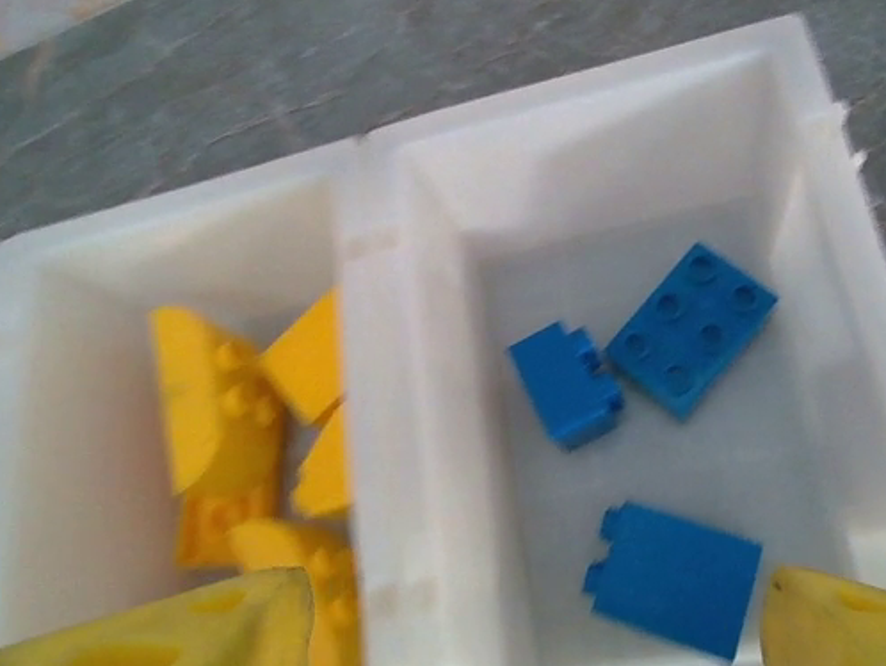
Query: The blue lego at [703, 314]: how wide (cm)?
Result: ~3.2 centimetres
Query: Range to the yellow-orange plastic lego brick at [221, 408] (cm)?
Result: ~21.6 centimetres
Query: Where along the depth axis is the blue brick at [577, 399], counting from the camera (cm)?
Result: ~20.7 centimetres
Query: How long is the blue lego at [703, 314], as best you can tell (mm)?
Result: ~48 millimetres
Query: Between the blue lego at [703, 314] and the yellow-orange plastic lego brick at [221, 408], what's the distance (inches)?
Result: ~6.0 inches
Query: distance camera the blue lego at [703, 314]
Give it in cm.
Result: ~21.6 centimetres
